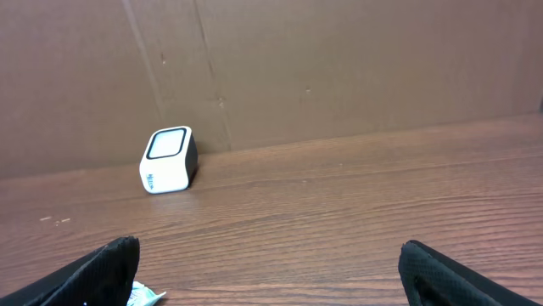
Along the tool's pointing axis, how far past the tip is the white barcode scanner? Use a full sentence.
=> The forward offset of the white barcode scanner from the gripper's fingertips along the gripper's pointing direction is 0.376 m.
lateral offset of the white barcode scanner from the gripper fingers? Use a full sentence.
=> The side offset from the fingertips to the white barcode scanner works out to 0.187 m left.
